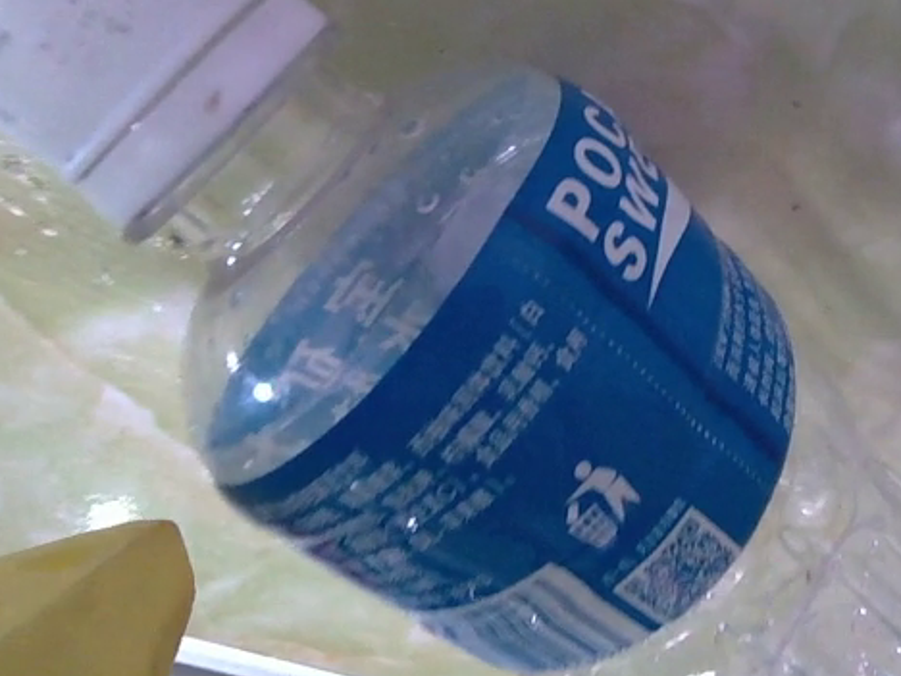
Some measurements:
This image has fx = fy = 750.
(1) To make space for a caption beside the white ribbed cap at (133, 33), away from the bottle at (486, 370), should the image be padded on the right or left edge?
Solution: left
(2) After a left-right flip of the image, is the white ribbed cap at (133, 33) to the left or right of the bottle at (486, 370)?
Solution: right
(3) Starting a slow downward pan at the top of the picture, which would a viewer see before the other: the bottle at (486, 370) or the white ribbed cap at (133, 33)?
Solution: the white ribbed cap
